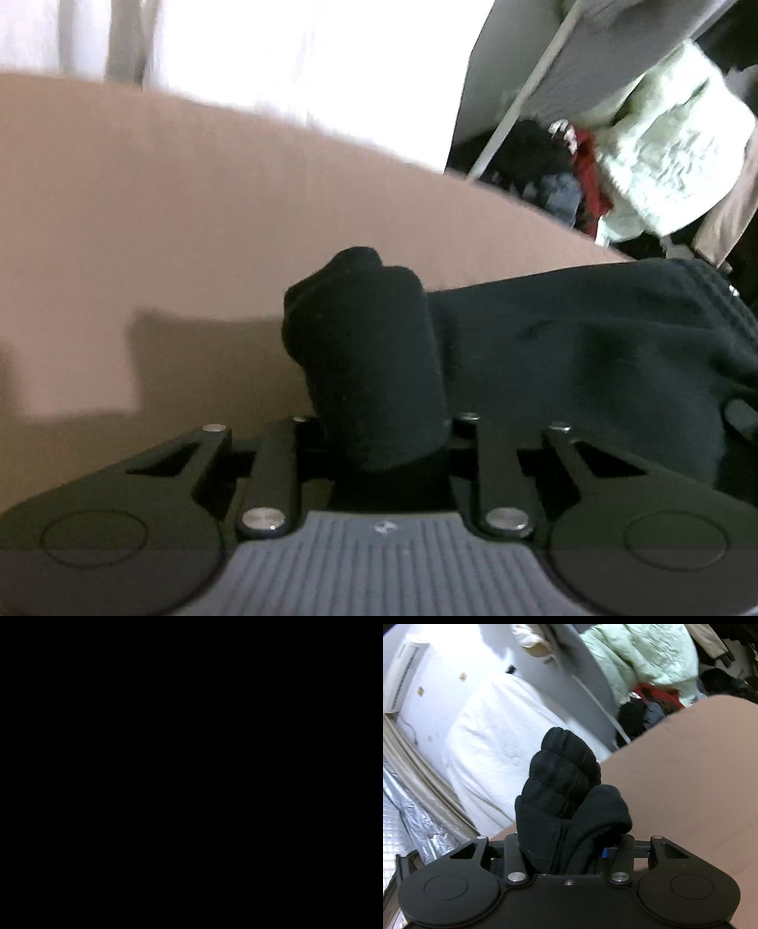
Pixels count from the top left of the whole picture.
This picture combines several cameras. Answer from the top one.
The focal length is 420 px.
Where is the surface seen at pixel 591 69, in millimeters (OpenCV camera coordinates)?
(327, -375, 505)

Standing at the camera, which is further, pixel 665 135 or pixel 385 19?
pixel 665 135

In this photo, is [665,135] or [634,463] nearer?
[634,463]

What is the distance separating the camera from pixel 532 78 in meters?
0.59

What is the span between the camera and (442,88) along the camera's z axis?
0.51 metres

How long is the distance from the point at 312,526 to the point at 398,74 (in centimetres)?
54.2

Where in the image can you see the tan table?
(125, 207)

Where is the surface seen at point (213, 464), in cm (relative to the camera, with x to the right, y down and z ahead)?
(-3.5, 3.3, 7.9)

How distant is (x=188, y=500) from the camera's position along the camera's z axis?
63mm

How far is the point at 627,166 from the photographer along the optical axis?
703mm

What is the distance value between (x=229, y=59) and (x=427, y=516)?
0.51 m

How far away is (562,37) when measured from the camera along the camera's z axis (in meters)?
0.52

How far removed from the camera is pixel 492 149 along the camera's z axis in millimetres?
704

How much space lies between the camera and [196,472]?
0.07m

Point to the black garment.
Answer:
(571, 348)

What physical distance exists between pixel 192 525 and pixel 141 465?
2.7 cm

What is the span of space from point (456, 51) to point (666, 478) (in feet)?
1.86

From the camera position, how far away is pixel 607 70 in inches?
19.13
